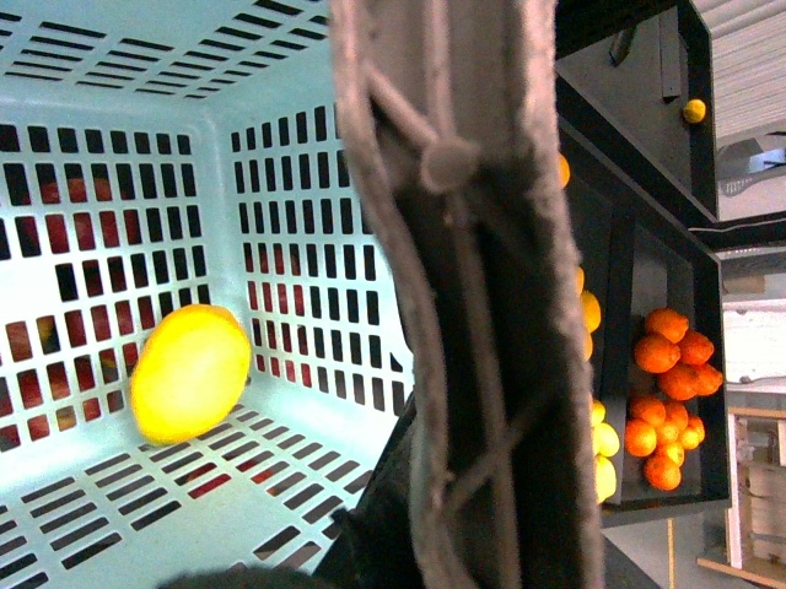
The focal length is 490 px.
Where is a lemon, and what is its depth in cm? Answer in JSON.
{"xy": [190, 373], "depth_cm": 28.5}
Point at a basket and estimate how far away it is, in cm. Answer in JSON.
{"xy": [73, 98], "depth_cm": 26.1}
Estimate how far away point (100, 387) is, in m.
0.288
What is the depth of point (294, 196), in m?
0.295
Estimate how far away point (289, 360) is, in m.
0.336
